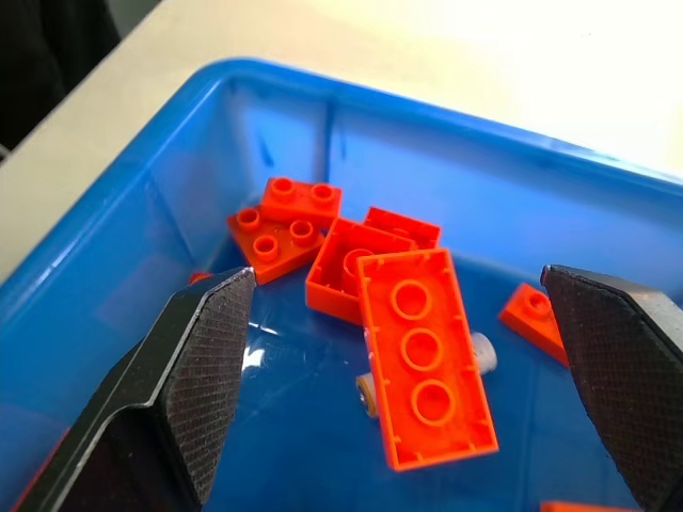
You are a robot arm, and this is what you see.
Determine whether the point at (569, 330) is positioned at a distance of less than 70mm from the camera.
no
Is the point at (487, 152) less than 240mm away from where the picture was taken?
yes
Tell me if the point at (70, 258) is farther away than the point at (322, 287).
no
